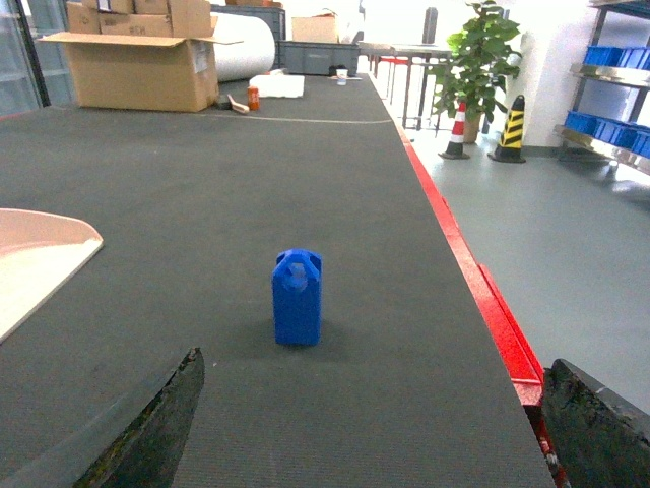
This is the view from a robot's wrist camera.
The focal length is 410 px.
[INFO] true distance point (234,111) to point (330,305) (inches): 51
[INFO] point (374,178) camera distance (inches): 36
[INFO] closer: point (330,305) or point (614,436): point (614,436)
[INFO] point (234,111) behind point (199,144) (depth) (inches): 18
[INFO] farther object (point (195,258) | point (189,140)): point (189,140)
